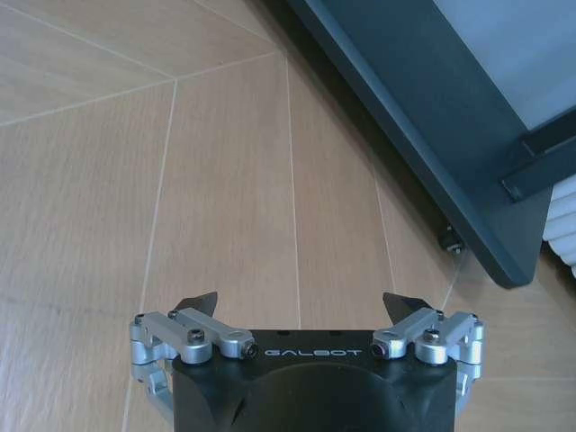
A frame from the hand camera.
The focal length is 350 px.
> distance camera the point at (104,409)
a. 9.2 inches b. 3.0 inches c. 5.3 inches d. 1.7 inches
a.
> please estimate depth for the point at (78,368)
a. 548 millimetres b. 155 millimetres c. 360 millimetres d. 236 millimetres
d.
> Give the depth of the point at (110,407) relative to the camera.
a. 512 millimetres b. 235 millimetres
b.
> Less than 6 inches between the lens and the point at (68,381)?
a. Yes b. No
b.
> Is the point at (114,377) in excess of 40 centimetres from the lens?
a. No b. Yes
a.
